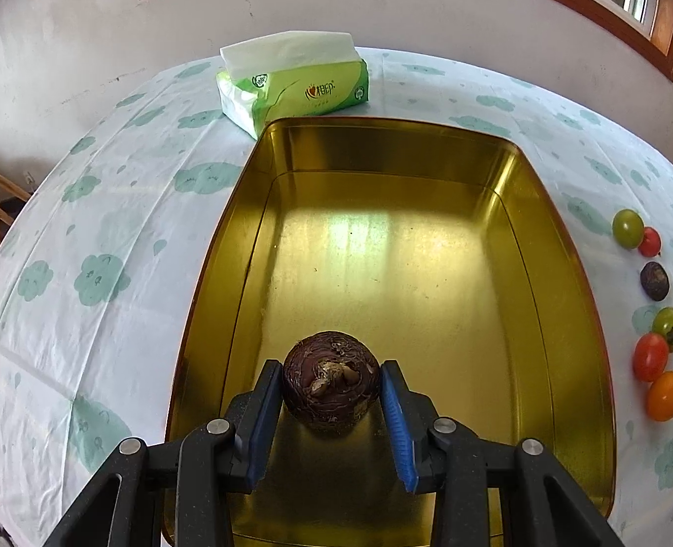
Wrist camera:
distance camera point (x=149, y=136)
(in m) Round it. The camera is 0.28 m from point (x=149, y=136).
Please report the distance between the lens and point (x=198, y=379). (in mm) 108 mm from the camera.
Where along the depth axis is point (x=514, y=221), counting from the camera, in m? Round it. The depth is 0.18 m.
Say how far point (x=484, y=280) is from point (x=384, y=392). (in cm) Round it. I'd say 11 cm.
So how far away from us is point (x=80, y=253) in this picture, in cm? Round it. 19 cm.
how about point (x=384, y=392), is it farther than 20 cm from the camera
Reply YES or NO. NO
